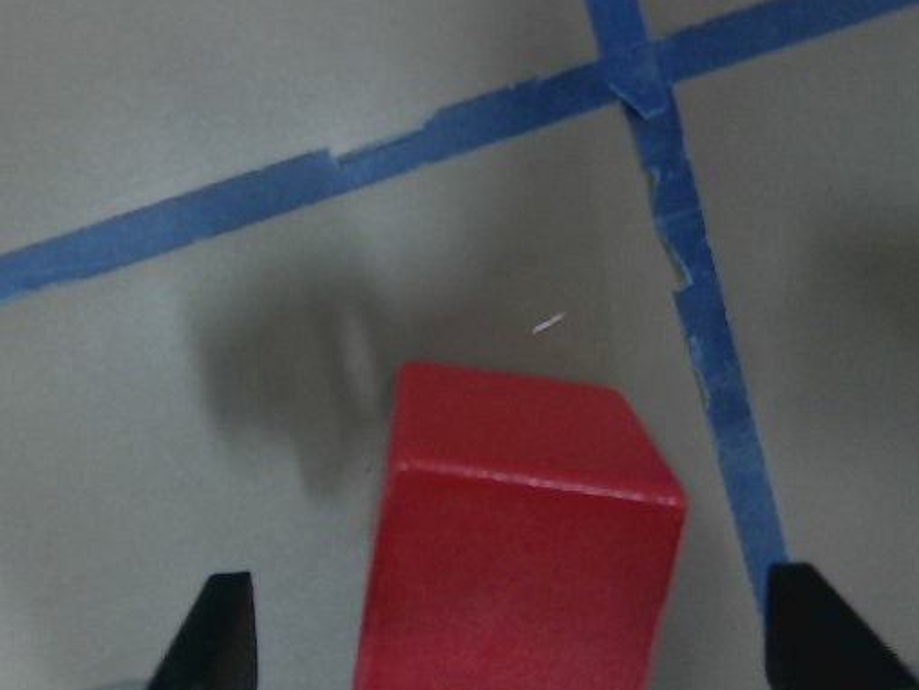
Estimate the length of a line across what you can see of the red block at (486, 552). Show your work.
Actual span ≈ 4.9 cm
Opposite edges: (376, 536), (671, 580)
Span in pixels = √((671 − 376)² + (580 − 536)²) = 298 px
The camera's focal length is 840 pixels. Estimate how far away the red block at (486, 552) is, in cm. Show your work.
Depth = focal length × actual span / span in pixels = 840 × 4.9 / 298 = 13.8 cm
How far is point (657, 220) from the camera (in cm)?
17.4
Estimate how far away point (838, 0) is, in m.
0.165
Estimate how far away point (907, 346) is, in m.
0.182
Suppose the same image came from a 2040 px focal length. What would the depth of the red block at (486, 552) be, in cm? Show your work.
Depth = focal length × actual span / span in pixels = 2040 × 4.9 / 298 = 33.5 cm
